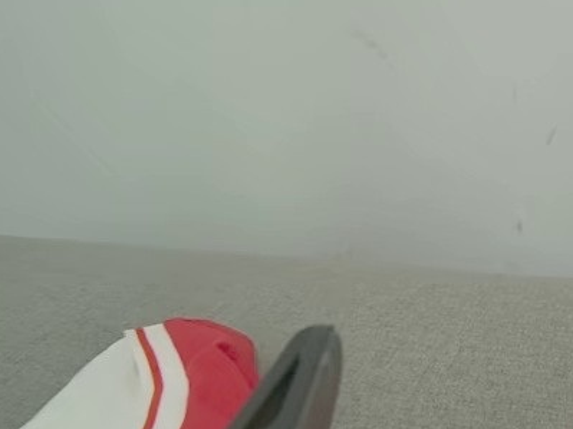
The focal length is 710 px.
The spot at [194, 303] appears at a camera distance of 417 mm.
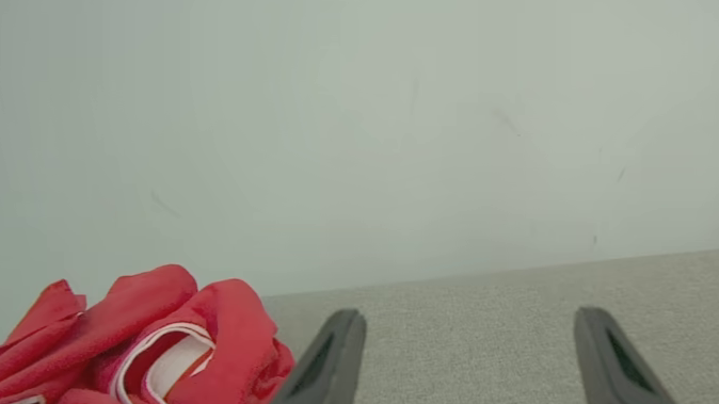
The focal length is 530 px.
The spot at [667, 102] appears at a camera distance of 609 mm.
